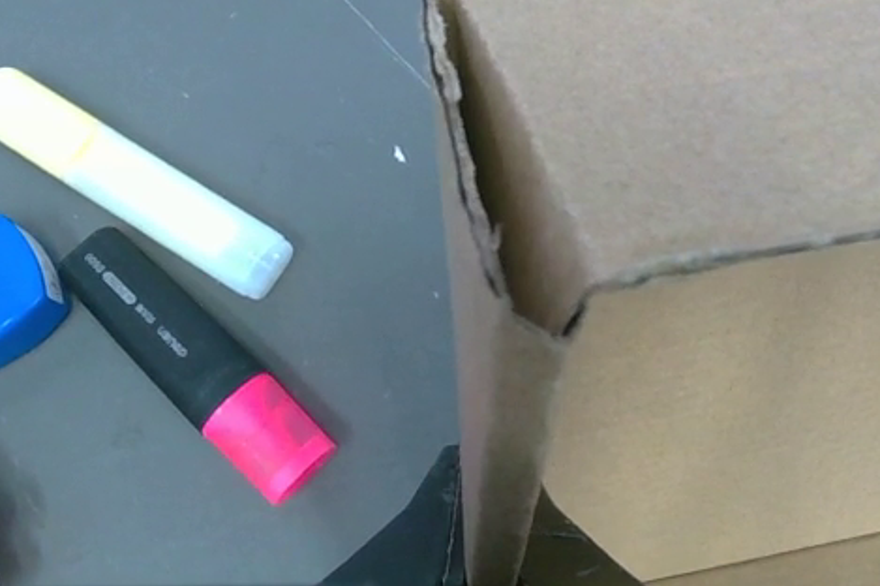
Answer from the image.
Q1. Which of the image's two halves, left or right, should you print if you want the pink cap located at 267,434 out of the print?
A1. right

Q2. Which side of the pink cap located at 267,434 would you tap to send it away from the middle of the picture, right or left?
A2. right

